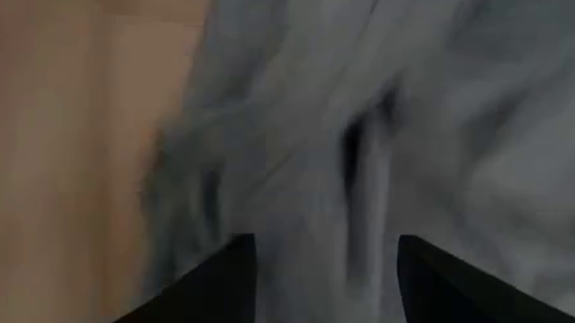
what is distance between point x=86, y=266 and point x=412, y=211
Answer in millimetres. A rough figure will do. Number only.
=> 119
In this picture, how far from the camera is point x=127, y=319? Answer in millimetres. A rough figure will do. Number only.
=> 62
camera to point x=408, y=149 distance pls
Answer in millimetres. A rough figure will do. Number only.
=> 162
Find the real distance, not the image one, between point x=234, y=304 and point x=26, y=248. Answer in millimetres. A rough figure will do. Number only.
=> 97
